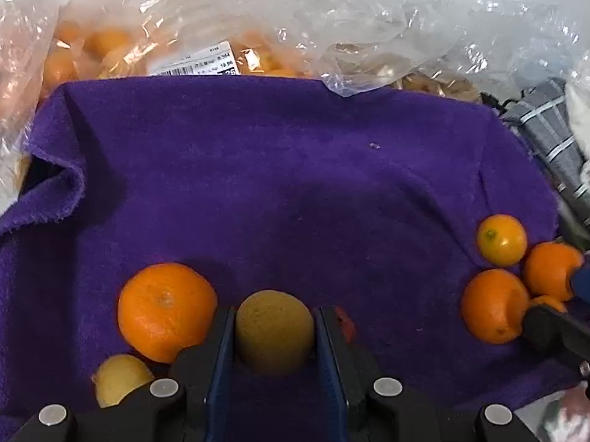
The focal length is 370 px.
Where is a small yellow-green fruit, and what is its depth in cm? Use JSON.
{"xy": [274, 326], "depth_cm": 10.8}
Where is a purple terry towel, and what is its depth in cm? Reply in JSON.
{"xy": [355, 203], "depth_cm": 21.1}
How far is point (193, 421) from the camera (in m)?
0.071
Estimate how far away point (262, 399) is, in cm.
13.9
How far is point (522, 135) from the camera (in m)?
0.295
